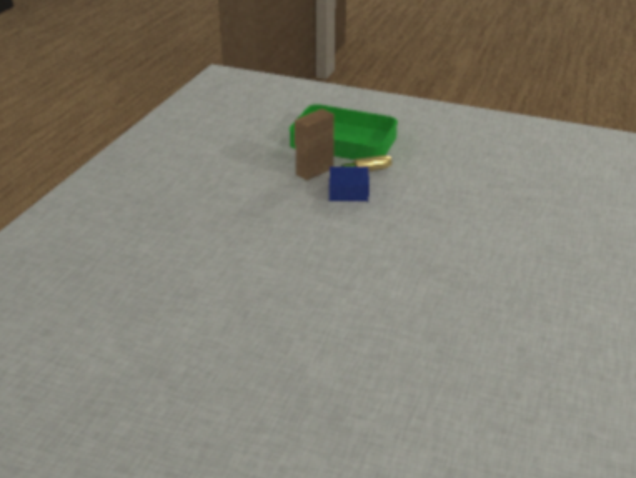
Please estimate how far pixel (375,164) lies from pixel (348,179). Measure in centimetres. 5.0
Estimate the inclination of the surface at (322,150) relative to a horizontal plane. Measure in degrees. 90
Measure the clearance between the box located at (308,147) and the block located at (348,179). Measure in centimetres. 1.6
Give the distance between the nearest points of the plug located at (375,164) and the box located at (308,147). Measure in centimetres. 1.0
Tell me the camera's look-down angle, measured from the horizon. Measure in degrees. 35
